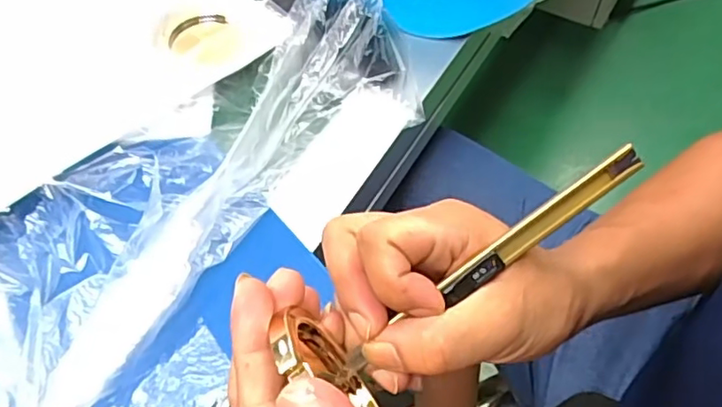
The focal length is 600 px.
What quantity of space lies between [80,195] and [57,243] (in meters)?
0.03

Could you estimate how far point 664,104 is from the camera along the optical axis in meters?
1.35

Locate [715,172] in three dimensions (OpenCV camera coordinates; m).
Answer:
(0.194, -0.017, 0.328)

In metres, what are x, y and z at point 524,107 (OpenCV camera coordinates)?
(0.369, -0.217, 1.356)

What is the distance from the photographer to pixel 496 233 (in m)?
0.25

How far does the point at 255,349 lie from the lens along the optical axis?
7.97 inches

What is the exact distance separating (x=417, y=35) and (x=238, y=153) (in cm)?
18.8

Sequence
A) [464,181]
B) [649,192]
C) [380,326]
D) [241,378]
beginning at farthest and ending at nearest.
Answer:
[464,181]
[649,192]
[380,326]
[241,378]

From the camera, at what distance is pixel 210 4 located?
0.48m

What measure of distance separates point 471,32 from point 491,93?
35.72 inches

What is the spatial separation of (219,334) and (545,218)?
0.20 metres

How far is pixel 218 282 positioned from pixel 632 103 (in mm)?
1249

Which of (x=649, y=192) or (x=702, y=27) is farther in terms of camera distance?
(x=702, y=27)

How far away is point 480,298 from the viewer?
9.29 inches

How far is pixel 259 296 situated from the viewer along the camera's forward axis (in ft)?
0.68

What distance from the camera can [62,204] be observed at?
0.37 m

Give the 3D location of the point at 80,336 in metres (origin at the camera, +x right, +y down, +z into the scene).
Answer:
(-0.160, 0.076, 0.342)

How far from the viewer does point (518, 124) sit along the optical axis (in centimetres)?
135.5

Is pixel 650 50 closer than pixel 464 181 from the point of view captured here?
No

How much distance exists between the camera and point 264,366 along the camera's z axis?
0.20 metres

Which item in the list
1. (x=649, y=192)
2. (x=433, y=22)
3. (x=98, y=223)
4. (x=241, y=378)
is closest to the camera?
(x=241, y=378)

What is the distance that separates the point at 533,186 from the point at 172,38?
333mm

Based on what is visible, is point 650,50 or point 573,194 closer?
point 573,194
